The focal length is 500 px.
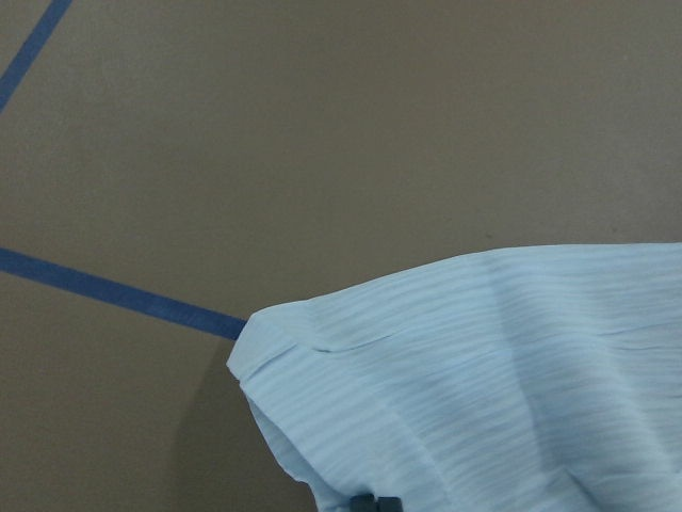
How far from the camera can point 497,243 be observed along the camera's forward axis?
0.807 ft

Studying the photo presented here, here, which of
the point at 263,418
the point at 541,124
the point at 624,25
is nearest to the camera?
the point at 263,418

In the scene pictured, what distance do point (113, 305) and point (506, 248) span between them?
18.5 cm

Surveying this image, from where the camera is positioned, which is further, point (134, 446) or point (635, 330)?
point (635, 330)

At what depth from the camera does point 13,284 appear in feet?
0.719

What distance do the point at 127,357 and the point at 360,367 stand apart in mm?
100

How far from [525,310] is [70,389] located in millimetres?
200

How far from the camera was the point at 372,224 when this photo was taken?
24.4cm

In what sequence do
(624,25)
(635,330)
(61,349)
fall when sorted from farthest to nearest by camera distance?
(624,25), (635,330), (61,349)

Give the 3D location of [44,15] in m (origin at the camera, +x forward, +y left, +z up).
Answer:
(0.270, 0.163, 0.133)

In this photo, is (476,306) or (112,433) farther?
(476,306)

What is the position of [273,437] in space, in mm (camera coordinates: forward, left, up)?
(187, 26, -67)

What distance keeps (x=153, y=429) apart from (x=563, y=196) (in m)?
0.225

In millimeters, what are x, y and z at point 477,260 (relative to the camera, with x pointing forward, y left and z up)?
(237, -65, -1)

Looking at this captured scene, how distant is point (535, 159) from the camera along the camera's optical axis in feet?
0.868

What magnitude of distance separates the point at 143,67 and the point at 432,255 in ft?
0.595

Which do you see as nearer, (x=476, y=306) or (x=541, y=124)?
(x=476, y=306)

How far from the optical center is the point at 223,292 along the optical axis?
22.6 centimetres

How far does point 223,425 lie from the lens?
206mm

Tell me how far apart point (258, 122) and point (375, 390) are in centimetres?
14.8

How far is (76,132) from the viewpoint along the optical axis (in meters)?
0.247

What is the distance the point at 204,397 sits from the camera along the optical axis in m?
0.209

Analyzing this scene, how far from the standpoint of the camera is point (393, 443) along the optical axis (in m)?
0.189
